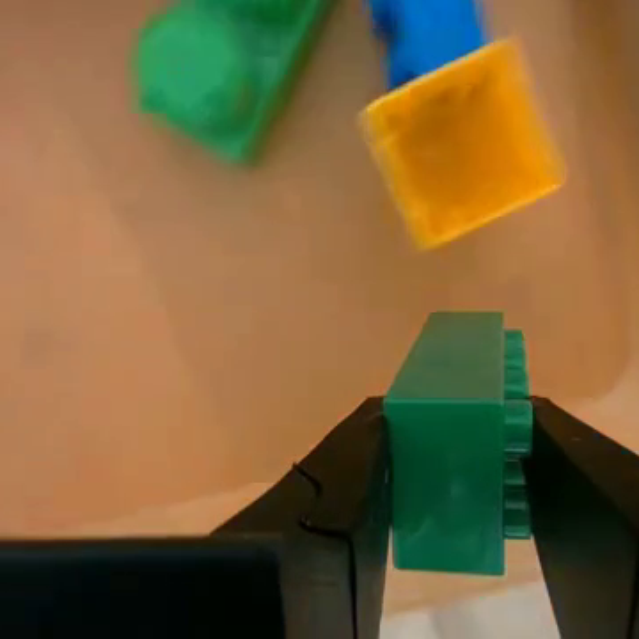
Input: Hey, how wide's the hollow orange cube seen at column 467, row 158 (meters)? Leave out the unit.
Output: 0.034
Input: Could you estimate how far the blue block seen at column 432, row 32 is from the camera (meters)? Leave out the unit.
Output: 0.131
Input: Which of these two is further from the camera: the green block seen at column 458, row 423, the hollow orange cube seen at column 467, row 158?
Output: hollow orange cube
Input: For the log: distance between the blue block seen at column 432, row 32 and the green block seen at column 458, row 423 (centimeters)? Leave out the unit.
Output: 9.3
